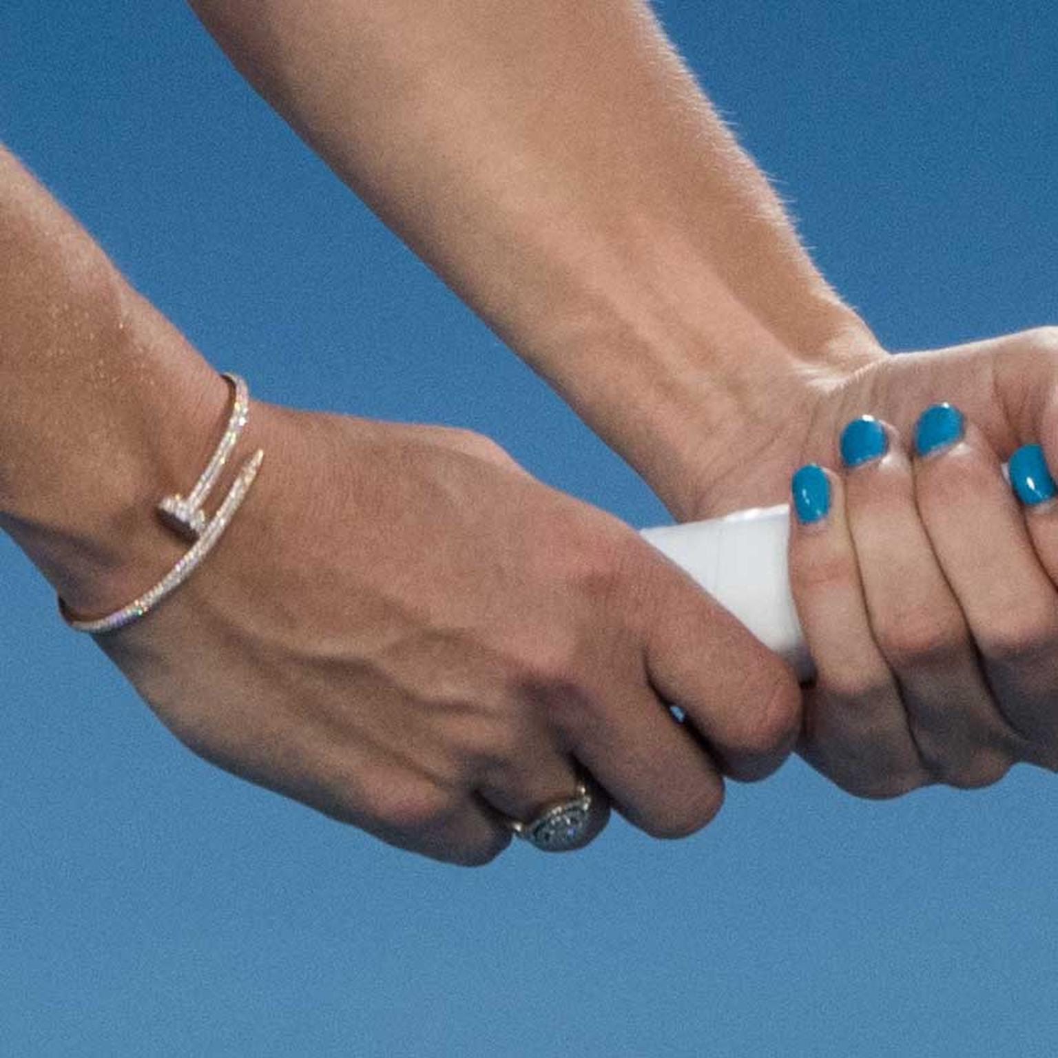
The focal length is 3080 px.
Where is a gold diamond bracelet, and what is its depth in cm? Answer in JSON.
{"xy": [191, 519], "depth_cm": 56.8}
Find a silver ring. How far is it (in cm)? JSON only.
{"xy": [566, 822], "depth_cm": 61.5}
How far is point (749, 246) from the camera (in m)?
0.718
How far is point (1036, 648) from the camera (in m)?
0.586
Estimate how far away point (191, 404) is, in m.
0.575
